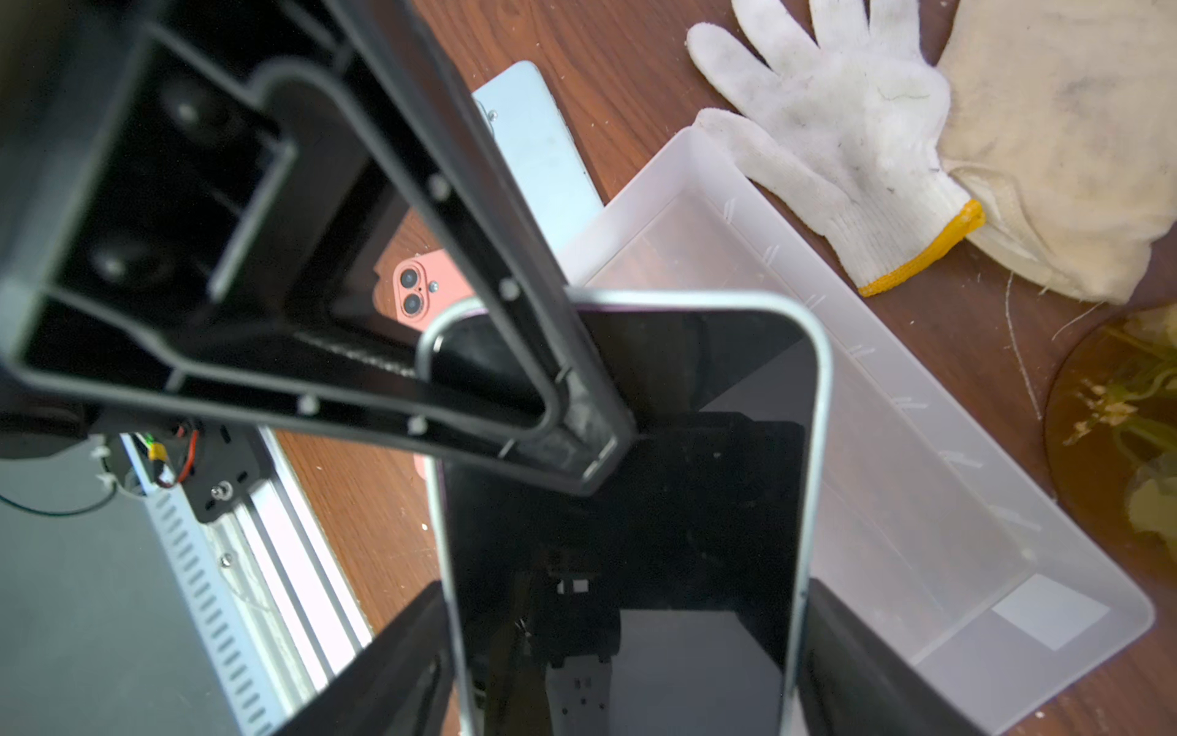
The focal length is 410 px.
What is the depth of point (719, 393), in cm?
7.9
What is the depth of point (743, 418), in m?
0.080
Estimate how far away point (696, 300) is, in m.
0.077
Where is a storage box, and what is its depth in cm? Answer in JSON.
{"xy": [950, 553], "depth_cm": 22.9}
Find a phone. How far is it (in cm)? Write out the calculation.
Location: (627, 609)
Opposite edges: (433, 511), (814, 514)
Span in the image = √((814 - 433)² + (514 - 511)²) = 381 px
True span ≈ 7.6 cm
Distance = focal length · true span / span in the image = 410 · 7.6 / 381 = 8.2 cm
